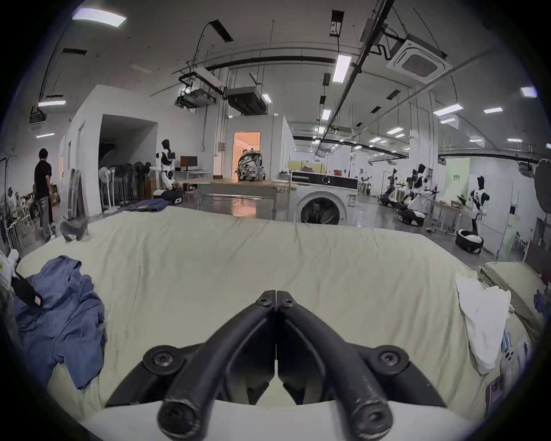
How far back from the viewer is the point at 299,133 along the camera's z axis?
7825 millimetres

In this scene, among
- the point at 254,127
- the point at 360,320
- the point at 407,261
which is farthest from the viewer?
the point at 254,127

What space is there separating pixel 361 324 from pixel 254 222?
2.234 ft

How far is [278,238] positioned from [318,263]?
0.218 m

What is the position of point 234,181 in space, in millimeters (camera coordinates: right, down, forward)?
(-340, -325, 1298)

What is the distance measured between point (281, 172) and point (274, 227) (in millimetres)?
5841

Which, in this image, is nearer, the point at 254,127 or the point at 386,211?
the point at 386,211

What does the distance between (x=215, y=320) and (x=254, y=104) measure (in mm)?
6125

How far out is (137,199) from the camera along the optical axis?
3525mm

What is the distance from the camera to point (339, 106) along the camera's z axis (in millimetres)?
4976

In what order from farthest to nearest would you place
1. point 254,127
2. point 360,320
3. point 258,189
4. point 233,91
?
point 254,127 → point 233,91 → point 258,189 → point 360,320

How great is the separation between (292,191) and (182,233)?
0.971m

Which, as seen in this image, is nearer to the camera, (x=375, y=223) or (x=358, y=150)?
(x=375, y=223)

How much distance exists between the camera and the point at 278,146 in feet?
19.434

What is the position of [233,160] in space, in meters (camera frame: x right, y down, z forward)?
(-1.743, -2.503, 6.355)

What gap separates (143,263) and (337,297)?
1.775ft

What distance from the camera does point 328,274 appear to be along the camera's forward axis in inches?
16.86

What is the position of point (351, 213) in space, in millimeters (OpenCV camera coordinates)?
(666, -65, 1334)

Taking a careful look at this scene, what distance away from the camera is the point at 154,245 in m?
0.481

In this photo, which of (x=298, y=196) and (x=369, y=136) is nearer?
(x=298, y=196)

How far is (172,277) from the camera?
1.151ft

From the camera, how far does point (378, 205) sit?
5.648m

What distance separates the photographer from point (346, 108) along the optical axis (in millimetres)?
6759
